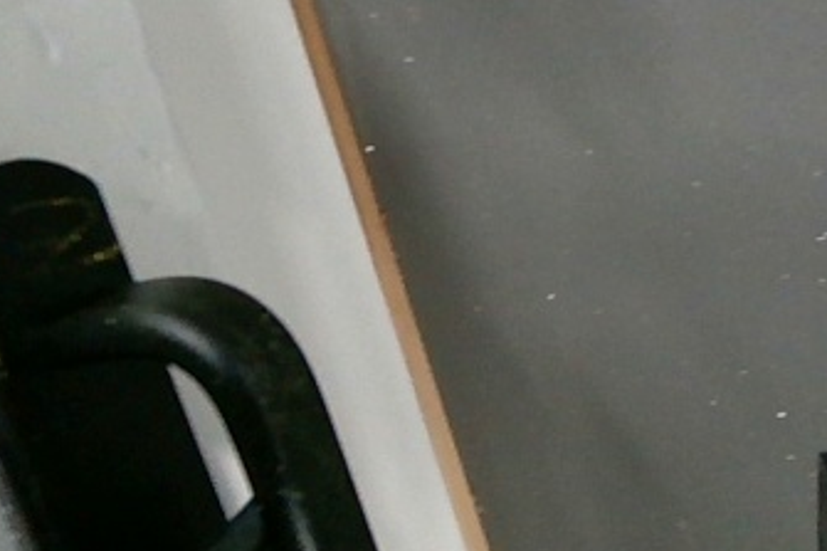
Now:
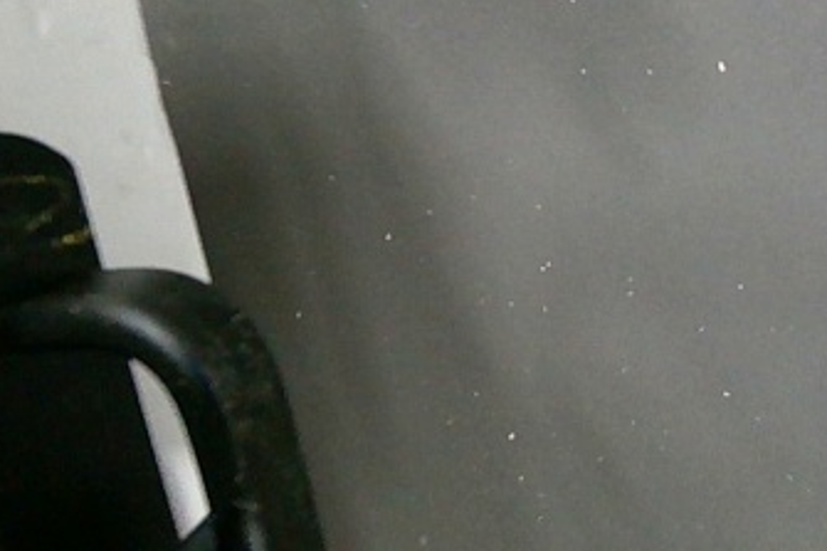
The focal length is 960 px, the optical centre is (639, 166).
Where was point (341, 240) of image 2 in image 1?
[597, 219]
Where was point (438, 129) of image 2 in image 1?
[705, 98]
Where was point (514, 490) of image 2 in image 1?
[780, 472]
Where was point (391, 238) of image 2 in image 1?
[651, 214]
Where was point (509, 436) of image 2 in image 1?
[776, 416]
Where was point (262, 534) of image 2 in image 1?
on the gripper
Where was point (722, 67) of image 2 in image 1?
out of view
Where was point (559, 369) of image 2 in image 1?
out of view
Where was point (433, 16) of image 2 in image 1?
out of view
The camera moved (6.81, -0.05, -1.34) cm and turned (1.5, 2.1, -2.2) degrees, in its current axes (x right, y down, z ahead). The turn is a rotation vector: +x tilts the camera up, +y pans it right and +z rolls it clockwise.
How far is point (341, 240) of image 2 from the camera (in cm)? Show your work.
In image 1: (597, 219)
Lens distortion: small
With the camera's turn undone = (597, 219) rotated by (-1.5, -2.1, 2.2) degrees = (559, 242)
Parallax in x = 559 − 341 = 218 px
Pixels from centre = 559 − 639 = -80 px
Depth = (focal length × move right − pixels from centre × move ahead) ÷ parallax = (960 × 6.81 − (-80) × (-1.34)) ÷ 218 = (6537.6 − 107.2) ÷ 218 = 6430.4 ÷ 218 = 29.5 cm
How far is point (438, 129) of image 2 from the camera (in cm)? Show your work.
In image 1: (705, 98)
Lens distortion: small
With the camera's turn undone = (705, 98) rotated by (-1.5, -2.1, 2.2) degrees = (672, 125)
Parallax in x = 672 − 438 = 234 px
Pixels from centre = 672 − 639 = 33 px
Depth = (focal length × move right − pixels from centre × move ahead) ÷ parallax = (960 × 6.81 − 33 × (-1.34)) ÷ 234 = (6537.6 − (-44.22)) ÷ 234 = 6581.82 ÷ 234 = 28.1 cm
